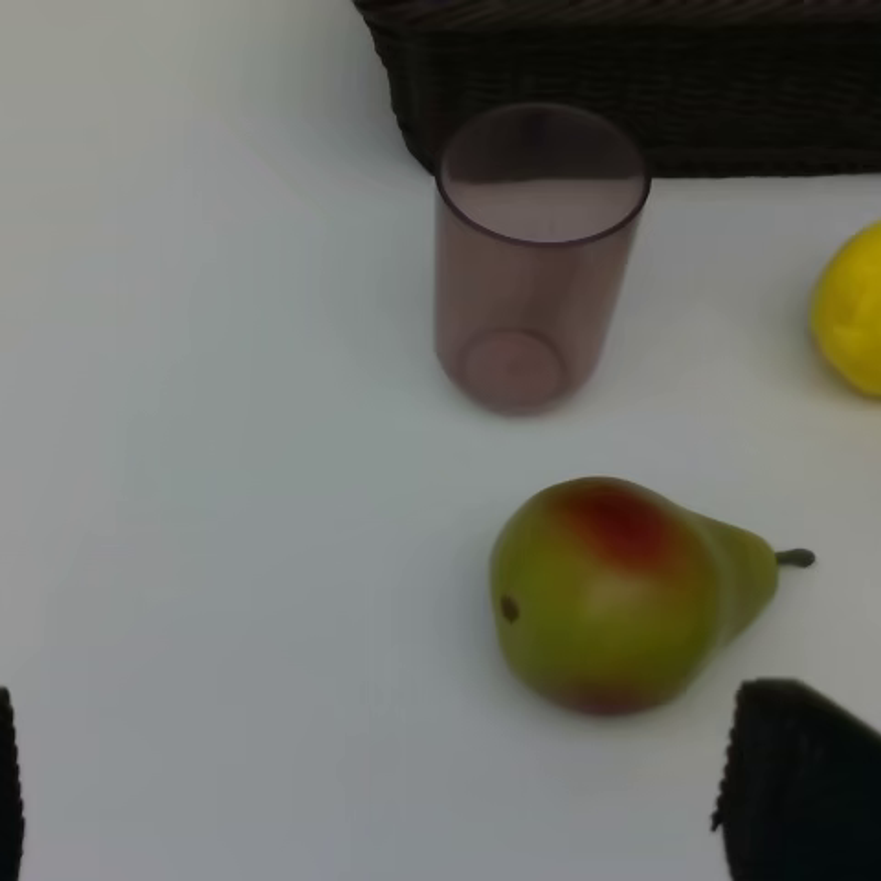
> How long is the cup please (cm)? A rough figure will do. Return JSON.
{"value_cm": 10}
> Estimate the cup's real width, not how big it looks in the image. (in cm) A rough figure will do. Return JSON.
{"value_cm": 5}
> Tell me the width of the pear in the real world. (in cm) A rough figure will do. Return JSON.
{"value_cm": 6}
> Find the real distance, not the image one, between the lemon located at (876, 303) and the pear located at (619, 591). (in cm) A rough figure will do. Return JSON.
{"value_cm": 14}
